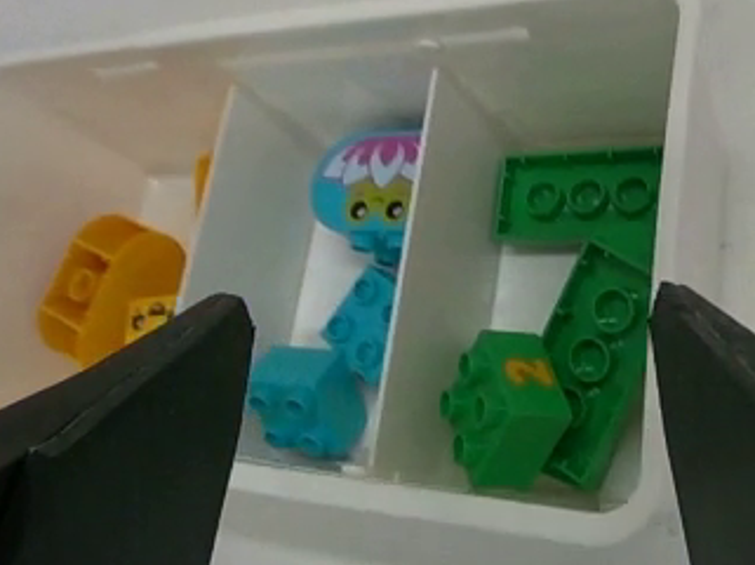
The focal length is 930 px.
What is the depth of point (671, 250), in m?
0.213
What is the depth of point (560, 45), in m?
0.273
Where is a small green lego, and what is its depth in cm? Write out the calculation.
Pixel: (596, 330)
Opposite edges: (586, 488), (601, 246)
Span in the image = √((601 - 586)² + (488 - 246)²) = 242 px
Real span ≈ 6.8 cm
Depth = focal length × real span / span in the image = 930 × 6.8 / 242 = 26.1 cm
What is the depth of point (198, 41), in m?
0.313
